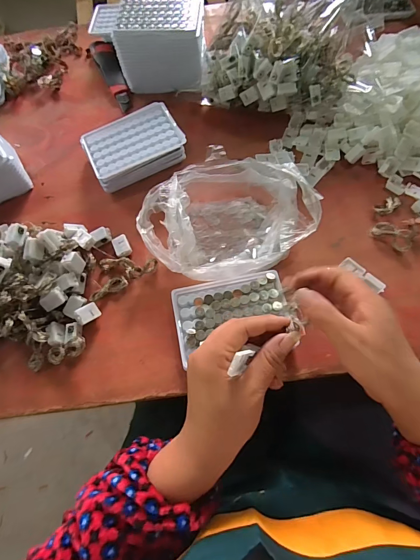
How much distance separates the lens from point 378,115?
47.1cm

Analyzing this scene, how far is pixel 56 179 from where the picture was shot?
503 mm

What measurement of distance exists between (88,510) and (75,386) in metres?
0.141

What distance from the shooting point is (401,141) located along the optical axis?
0.463m

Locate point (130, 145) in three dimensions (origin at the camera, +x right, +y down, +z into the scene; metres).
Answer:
(-0.111, -0.187, 0.461)

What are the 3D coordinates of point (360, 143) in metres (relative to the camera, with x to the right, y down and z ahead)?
(0.210, -0.192, 0.470)

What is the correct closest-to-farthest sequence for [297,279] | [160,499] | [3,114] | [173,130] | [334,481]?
1. [160,499]
2. [297,279]
3. [334,481]
4. [173,130]
5. [3,114]

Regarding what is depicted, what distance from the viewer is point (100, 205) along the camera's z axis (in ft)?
1.577

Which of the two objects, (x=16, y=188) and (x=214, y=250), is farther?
(x=16, y=188)

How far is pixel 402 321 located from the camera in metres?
0.386

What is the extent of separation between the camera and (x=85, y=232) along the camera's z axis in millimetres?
431

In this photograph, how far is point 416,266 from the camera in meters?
0.420

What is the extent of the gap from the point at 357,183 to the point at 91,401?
1.466 feet

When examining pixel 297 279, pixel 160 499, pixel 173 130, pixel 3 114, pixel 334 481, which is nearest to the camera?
pixel 160 499

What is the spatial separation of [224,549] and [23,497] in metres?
0.794

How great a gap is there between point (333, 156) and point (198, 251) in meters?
0.244

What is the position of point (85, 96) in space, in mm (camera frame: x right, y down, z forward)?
(-216, -317, 569)

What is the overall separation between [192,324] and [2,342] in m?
0.235

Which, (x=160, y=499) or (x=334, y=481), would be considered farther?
(x=334, y=481)

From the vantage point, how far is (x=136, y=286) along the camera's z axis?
42.4 centimetres

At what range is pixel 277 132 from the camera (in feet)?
1.658

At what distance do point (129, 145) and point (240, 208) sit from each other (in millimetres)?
179

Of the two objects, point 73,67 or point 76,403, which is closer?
point 76,403
